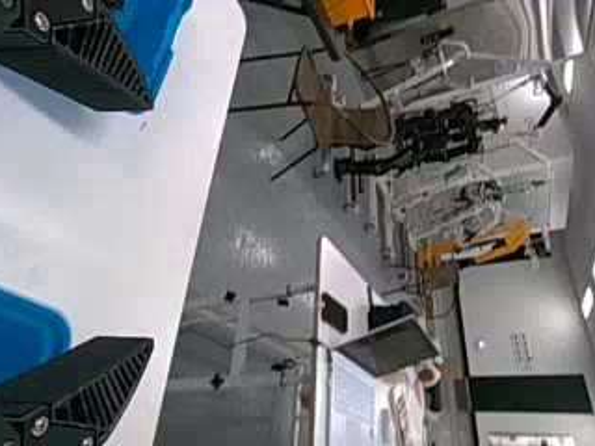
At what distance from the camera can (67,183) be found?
409mm

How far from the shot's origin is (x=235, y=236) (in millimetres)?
2042

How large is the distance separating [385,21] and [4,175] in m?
5.096

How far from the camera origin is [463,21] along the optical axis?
4577 mm

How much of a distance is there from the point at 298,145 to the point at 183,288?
248.1cm

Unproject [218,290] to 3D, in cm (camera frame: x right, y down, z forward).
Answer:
(-36.0, 31.0, 184.8)

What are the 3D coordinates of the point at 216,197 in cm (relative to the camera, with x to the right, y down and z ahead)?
(-39.1, -12.2, 196.1)

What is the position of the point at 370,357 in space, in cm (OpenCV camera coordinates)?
(21.0, 38.6, 115.3)

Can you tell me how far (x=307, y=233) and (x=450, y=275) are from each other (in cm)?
225.0

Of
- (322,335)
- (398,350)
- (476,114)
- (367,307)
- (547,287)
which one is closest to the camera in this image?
(322,335)

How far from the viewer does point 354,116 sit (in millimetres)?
2269

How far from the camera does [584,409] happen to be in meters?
5.640

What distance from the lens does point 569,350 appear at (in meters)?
5.798

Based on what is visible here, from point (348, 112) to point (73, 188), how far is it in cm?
202.5

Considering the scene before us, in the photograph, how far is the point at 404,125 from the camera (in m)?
3.069

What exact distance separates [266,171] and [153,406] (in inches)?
80.94

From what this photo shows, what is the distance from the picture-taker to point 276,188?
2503 millimetres

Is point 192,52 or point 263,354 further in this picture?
point 263,354

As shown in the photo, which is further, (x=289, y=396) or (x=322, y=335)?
(x=289, y=396)

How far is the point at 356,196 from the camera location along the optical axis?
12.018 feet

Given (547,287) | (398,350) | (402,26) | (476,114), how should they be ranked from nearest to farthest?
(398,350) → (476,114) → (402,26) → (547,287)

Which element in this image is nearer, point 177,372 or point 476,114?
point 177,372

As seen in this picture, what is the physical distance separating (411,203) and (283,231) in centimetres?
306.2
